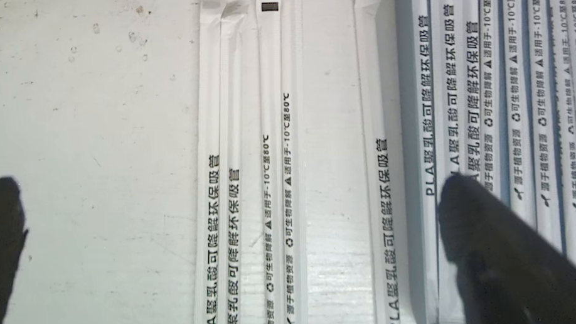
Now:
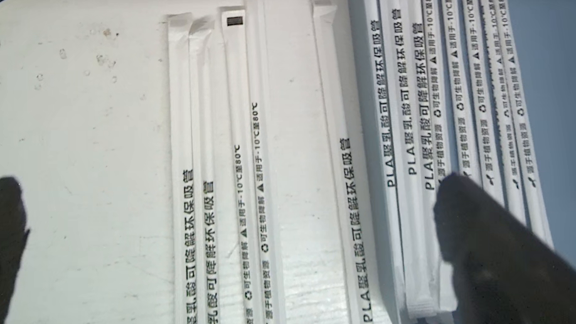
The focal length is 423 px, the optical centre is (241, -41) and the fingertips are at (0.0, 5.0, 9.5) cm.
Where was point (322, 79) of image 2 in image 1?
[361, 74]
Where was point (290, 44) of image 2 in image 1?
[328, 35]
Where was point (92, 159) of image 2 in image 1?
[121, 134]
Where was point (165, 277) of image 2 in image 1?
[186, 258]
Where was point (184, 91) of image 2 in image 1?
[214, 75]
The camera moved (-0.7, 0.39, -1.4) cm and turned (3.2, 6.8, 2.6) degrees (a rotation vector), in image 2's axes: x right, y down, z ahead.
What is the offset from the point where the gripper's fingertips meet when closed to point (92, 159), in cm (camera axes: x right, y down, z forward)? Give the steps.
In image 1: (121, 134)
Lens distortion: small
Corrected for the turn = (121, 134) rotated by (-3.2, -6.8, -2.6) degrees = (70, 177)
Shift in x = 70 − 92 = -22 px
Pixels from centre = 70 − 241 = -171 px
Depth = (focal length × move right − pixels from centre × move ahead) / shift = (423 × (-0.7) − (-171) × (-1.4)) / (-22) = (-296.1 − 239.4) / (-22) = -535.5 / (-22) = 24.3 cm
Right of the camera ≈ -8.6 cm
Down from the camera ≈ 10.7 cm
From the fingertips = (right, down, depth) − fingertips = (-8.6, 10.7, 24.3) − (0.0, 5.0, 9.5) = (-8.6, 5.7, 14.8) cm
If I closed now, would that point be between the fingertips? no
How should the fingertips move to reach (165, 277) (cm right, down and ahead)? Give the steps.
In image 1: (186, 258)
Lens distortion: small
Corrected for the turn = (186, 258) rotated by (-3.2, -6.8, -2.6) degrees = (146, 306)
Shift in y = 306 − 277 = 29 px
Pixels from centre = 306 − (-41) = 347 px
Depth = (focal length × move down − pixels from centre × move ahead) / shift = (423 × 0.39 − 347 × (-1.4)) / 29 = (164.97 − (-485.8)) / 29 = 650.77 / 29 = 22.4 cm
Right of the camera ≈ -4.1 cm
Down from the camera ≈ 15.8 cm
From the fingertips = (right, down, depth) − fingertips = (-4.1, 15.8, 22.4) − (0.0, 5.0, 9.5) = (-4.1, 10.8, 12.9) cm
If I closed now, would that point be between the fingertips? no
